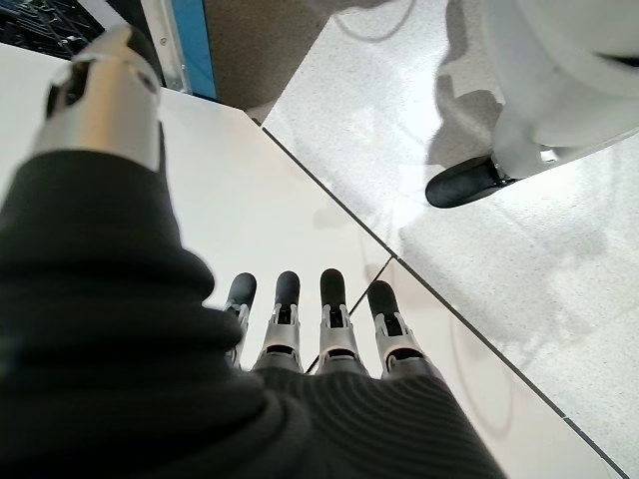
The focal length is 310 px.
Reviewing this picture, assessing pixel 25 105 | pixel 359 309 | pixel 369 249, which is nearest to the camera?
pixel 25 105

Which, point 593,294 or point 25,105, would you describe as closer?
point 25,105

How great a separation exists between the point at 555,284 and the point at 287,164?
0.458 m

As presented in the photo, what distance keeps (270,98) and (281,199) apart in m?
0.333

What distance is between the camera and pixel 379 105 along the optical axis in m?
0.559

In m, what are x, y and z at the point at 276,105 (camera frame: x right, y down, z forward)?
(-0.046, -0.238, 0.639)

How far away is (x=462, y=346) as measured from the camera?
16.27 inches

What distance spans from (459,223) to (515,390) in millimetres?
246

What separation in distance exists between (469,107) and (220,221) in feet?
1.472

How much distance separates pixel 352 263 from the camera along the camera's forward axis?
395 millimetres

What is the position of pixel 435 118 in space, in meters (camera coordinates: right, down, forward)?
(0.228, -0.173, 0.527)

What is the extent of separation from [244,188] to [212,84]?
246 mm

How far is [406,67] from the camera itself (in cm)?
53.7

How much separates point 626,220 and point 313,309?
48.7 cm

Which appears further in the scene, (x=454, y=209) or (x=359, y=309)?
(x=454, y=209)

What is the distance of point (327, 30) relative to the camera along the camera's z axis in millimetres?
585

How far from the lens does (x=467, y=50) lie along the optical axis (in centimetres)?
50.1

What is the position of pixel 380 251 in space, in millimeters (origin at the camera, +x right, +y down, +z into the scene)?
(130, 47, 492)

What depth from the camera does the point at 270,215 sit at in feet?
1.142

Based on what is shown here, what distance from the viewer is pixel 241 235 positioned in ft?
0.932

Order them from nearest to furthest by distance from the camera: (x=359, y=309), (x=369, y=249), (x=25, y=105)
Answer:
(x=25, y=105)
(x=359, y=309)
(x=369, y=249)

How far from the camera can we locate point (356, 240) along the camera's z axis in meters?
0.461
